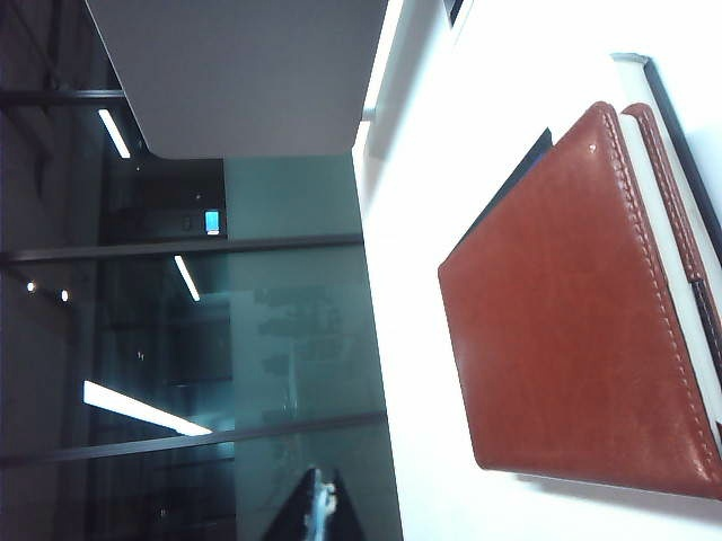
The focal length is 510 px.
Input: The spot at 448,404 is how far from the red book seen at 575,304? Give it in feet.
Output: ~1.1 ft
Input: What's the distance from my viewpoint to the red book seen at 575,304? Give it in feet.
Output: ~0.7 ft
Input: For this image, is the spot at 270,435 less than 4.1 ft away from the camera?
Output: No
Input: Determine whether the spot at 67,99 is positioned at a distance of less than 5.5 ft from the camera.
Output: No
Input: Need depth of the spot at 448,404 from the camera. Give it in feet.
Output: ~1.8 ft
